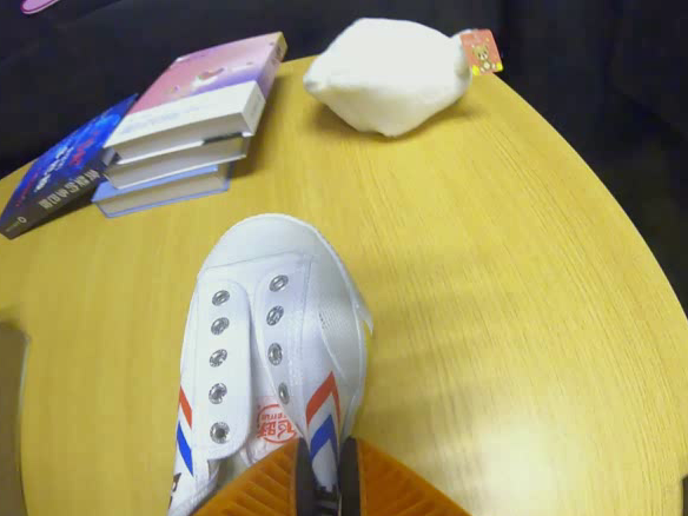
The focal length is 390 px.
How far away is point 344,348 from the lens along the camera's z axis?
0.149 metres

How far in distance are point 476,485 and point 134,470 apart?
247 millimetres

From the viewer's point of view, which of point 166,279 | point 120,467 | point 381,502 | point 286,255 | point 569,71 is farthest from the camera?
point 569,71

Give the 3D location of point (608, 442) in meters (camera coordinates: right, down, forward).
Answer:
(0.177, 0.133, 0.181)

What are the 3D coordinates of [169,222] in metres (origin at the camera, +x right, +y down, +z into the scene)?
(-0.185, -0.047, 0.381)

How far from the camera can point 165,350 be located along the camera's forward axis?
28.4 cm

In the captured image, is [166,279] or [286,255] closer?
[286,255]

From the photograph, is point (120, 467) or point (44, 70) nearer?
point (120, 467)

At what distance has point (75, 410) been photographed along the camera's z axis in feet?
0.852

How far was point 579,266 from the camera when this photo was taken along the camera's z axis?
0.874 feet

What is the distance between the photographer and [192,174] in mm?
369

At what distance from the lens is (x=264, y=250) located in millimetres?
175

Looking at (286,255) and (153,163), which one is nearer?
(286,255)

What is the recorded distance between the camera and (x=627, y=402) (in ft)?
0.638

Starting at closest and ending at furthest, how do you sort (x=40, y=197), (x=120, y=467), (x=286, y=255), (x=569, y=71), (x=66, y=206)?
(x=286, y=255)
(x=120, y=467)
(x=40, y=197)
(x=66, y=206)
(x=569, y=71)

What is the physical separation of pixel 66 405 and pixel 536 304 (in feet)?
1.355

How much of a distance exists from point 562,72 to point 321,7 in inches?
20.15

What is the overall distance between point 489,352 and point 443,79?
28.6cm

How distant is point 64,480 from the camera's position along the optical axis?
21.6cm

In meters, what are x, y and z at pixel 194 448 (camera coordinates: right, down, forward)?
(-0.055, 0.079, 0.118)

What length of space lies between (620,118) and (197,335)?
852mm

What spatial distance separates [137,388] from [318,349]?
21.7cm

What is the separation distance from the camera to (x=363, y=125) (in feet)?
1.248
